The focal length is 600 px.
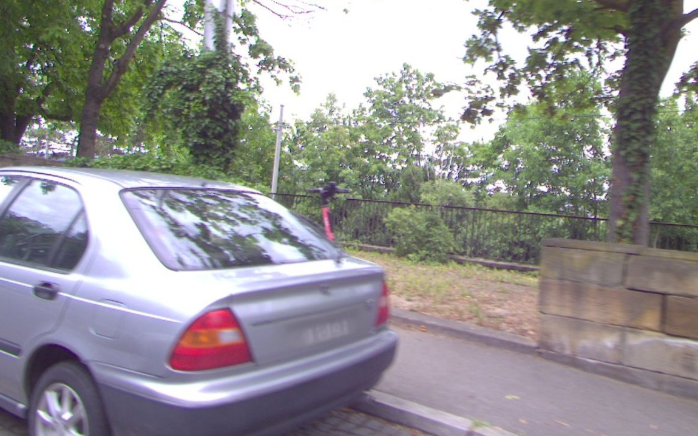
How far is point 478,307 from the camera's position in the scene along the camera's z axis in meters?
6.32

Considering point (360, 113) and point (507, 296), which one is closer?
point (507, 296)

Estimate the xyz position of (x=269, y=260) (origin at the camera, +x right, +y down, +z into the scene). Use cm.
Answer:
(-47, 24, 374)

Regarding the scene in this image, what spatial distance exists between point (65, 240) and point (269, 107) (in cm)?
3611

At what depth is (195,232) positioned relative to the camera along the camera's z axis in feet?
14.6

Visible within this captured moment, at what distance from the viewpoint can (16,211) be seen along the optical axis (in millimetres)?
3455

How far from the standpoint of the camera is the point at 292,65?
12.2m

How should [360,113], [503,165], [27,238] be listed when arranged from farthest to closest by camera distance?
[360,113] → [503,165] → [27,238]

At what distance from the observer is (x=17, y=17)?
14.3 m

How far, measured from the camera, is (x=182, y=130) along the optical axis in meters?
8.19

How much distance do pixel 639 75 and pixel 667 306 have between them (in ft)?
6.93

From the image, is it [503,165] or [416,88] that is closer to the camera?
[503,165]

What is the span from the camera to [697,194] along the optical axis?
85.5 ft

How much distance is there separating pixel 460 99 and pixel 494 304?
3.66m

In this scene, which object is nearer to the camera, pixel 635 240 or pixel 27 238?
pixel 27 238

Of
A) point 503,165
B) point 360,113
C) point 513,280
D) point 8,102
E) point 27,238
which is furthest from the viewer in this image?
point 360,113

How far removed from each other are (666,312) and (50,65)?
50.8 feet

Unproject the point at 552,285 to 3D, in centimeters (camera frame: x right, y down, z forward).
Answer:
(169, 54, 481)

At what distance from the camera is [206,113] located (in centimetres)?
819

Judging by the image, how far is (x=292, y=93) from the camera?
12.3m

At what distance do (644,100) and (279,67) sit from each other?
26.2ft

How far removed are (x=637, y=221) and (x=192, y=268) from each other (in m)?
3.81

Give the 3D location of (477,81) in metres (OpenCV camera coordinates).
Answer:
(1.99, -2.01, 8.97)
